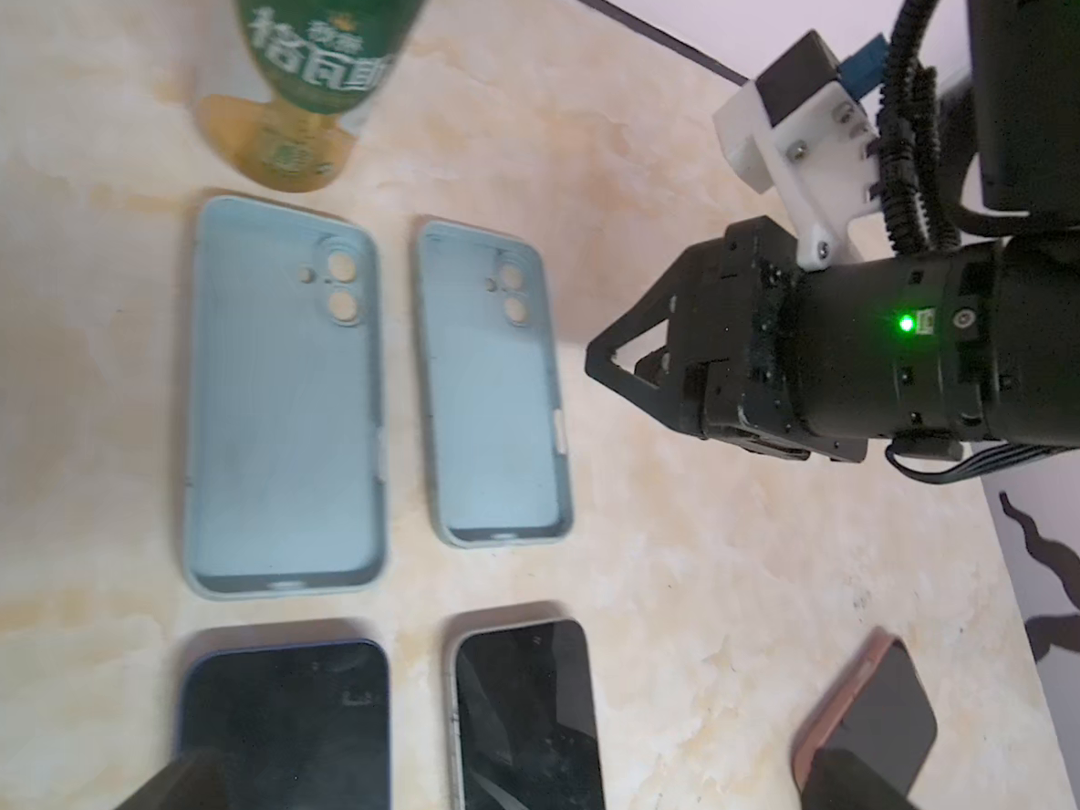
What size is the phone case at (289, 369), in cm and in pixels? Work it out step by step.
Real size ≈ 15.0 cm
Endpoints: (284, 593), (293, 210)
Apparent size = √((293 - 284)² + (593 - 210)²) = 383 px
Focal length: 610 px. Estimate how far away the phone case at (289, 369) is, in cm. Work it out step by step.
Depth = focal length · real size / apparent size = 610 · 15.0 / 383 = 23.9 cm
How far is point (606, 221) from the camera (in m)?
0.386
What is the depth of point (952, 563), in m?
0.520
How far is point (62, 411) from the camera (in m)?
0.206
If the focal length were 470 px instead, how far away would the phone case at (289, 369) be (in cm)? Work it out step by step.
Depth = focal length · real size / apparent size = 470 · 15.0 / 383 = 18.4 cm
